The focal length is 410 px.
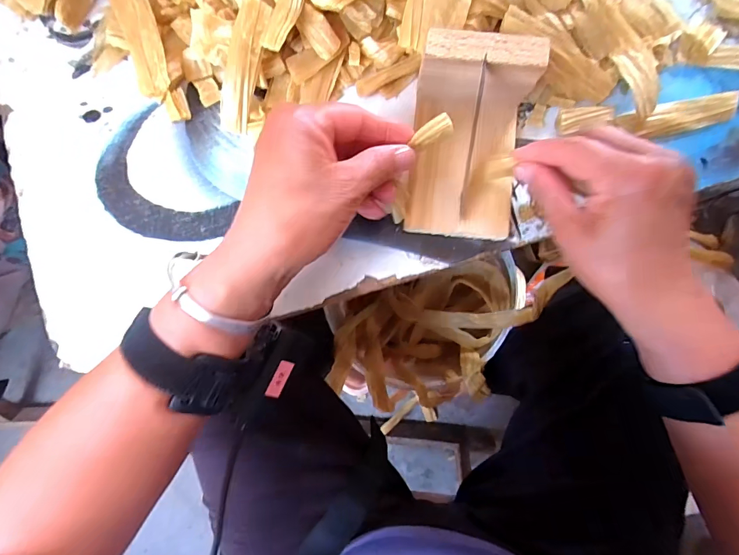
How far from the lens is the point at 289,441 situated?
357 mm

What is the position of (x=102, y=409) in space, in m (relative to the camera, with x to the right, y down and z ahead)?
(-0.138, 0.068, 0.210)

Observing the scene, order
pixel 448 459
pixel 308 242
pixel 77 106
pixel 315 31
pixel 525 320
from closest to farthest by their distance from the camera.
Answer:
pixel 308 242 → pixel 315 31 → pixel 77 106 → pixel 525 320 → pixel 448 459

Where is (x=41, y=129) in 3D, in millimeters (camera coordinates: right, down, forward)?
(-250, -113, 309)

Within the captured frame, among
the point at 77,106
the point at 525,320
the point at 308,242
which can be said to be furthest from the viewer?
the point at 525,320

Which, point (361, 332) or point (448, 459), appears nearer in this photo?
point (361, 332)

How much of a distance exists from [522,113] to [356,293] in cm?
18.3

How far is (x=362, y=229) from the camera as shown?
0.979ft

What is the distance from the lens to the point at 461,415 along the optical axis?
77.6 centimetres

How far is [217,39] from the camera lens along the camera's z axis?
28.3 cm

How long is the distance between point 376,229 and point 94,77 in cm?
25.1

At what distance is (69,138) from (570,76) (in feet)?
1.224

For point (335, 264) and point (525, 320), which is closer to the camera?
point (335, 264)

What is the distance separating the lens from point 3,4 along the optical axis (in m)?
0.319

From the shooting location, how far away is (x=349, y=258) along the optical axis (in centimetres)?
29.7

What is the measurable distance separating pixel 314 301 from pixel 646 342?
0.211m

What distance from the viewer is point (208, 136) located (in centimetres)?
30.9

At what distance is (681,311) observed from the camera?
0.225 m

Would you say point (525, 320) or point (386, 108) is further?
point (525, 320)

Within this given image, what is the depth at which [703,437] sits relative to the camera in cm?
24.7

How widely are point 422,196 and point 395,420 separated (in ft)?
1.852

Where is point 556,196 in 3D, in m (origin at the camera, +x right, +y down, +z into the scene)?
(0.115, -0.049, 0.248)

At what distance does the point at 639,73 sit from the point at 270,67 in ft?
0.858
